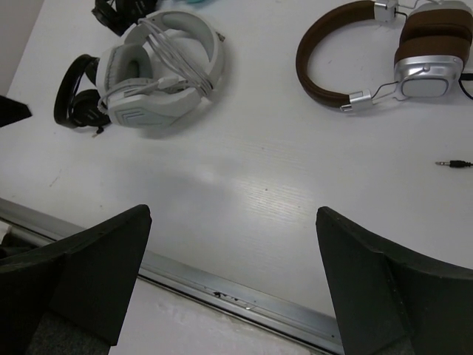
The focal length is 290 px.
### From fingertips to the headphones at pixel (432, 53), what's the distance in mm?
about 312 mm

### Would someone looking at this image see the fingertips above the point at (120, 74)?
no

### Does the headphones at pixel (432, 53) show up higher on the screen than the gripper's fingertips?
yes

